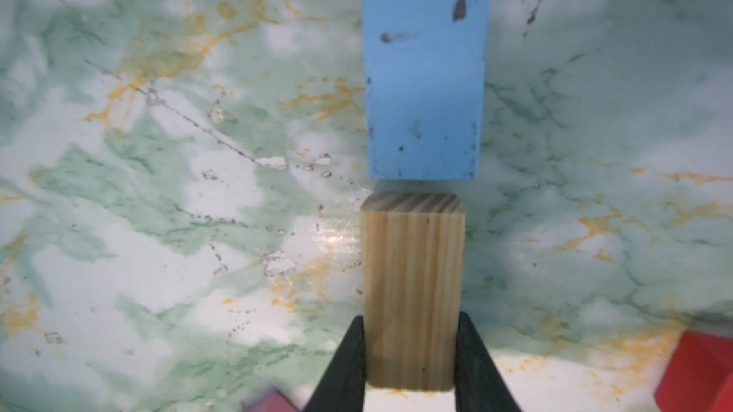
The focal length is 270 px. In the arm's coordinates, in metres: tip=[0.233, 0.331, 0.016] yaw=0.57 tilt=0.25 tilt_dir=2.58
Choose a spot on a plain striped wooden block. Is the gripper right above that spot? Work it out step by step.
Plain striped wooden block: pixel (412, 287)
Going straight down, the gripper lands at: (401, 331)
Error right in the picture ≈ 0.004 m
Error up in the picture ≈ 0.025 m
Picture right, in the arm's axes = (cos(yaw), sin(yaw)) = (cos(0.57), sin(0.57)) = (0.842, 0.540)
Picture up, in the arm's axes = (-sin(yaw), cos(yaw)) = (-0.540, 0.842)
Move = error right * picture right + error up * picture up = 0.004 * (0.842, 0.540) + 0.025 * (-0.540, 0.842) = (-0.010, 0.023) m
New position = tip + move = (0.233, 0.331) + (-0.010, 0.023) = (0.223, 0.354) m
Length of the move = sqrt((-0.010)^2 + 0.023^2) = 0.025 m
Lined up (within 0.02 m)? 0.025 >= 0.02, so no
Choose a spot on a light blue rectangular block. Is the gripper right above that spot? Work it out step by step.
Light blue rectangular block: pixel (422, 61)
Going straight down, the gripper lands at: (401, 331)
Error right in the picture ≈ 0.005 m
Error up in the picture ≈ 0.081 m
Picture right, in the arm's axes = (cos(yaw), sin(yaw)) = (cos(0.57), sin(0.57)) = (0.842, 0.540)
Picture up, in the arm's axes = (-sin(yaw), cos(yaw)) = (-0.540, 0.842)
Move = error right * picture right + error up * picture up = 0.005 * (0.842, 0.540) + 0.081 * (-0.540, 0.842) = (-0.040, 0.071) m
New position = tip + move = (0.233, 0.331) + (-0.040, 0.071) = (0.193, 0.402) m
Length of the move = sqrt((-0.040)^2 + 0.071^2) = 0.081 m
Lined up (within 0.02 m)? 0.081 >= 0.02, so no
